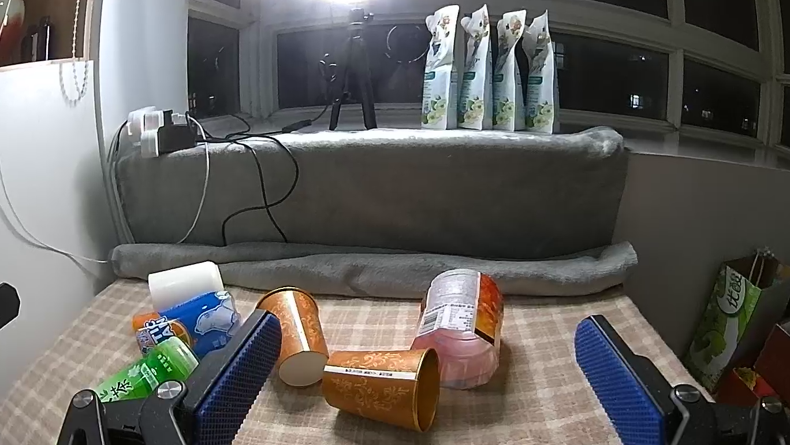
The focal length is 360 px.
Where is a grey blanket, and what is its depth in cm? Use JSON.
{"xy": [325, 270], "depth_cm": 44.6}
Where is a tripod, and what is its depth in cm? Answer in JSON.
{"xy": [357, 77], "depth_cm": 50.8}
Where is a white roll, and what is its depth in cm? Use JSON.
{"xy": [178, 286], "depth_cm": 33.7}
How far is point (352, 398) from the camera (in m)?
0.247
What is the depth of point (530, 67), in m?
0.590
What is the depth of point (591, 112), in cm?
118.2
